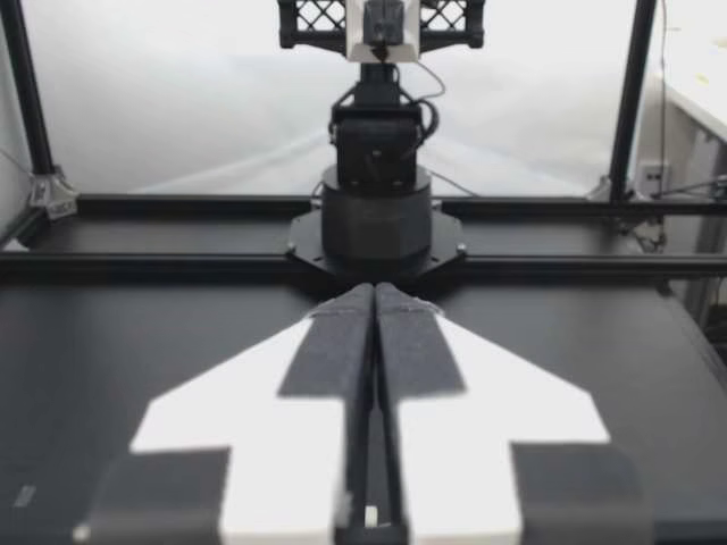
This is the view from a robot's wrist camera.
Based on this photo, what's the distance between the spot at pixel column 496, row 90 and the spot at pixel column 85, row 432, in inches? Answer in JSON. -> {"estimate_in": 27.6}
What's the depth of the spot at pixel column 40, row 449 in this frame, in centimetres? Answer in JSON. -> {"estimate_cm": 56.0}
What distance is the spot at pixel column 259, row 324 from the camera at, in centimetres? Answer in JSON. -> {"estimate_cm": 71.5}
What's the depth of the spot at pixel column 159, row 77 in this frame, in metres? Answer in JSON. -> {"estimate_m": 1.001}
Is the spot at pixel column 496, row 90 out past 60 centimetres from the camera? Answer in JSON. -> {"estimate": true}
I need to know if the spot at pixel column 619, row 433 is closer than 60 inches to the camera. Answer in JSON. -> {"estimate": true}
